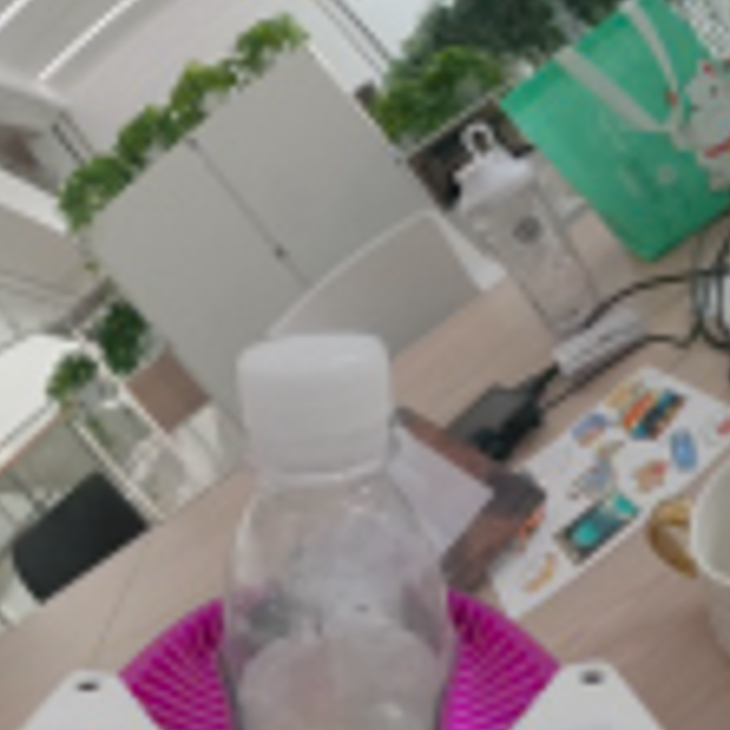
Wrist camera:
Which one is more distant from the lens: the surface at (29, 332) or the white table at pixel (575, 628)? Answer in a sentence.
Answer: Between the surface at (29, 332) and the white table at pixel (575, 628), the one lying at greater depth is the surface at (29, 332).
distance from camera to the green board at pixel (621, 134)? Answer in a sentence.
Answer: By my estimate, the green board at pixel (621, 134) is 1.8 feet from the camera.
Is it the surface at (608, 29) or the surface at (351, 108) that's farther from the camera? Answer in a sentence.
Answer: Between the surface at (351, 108) and the surface at (608, 29), the one that lies farther from the camera is the surface at (351, 108).
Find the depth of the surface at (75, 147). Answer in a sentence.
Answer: The surface at (75, 147) is at a depth of 24.5 feet.
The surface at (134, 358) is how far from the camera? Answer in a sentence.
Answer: The surface at (134, 358) is at a depth of 10.6 feet.
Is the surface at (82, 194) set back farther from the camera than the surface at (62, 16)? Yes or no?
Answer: No.
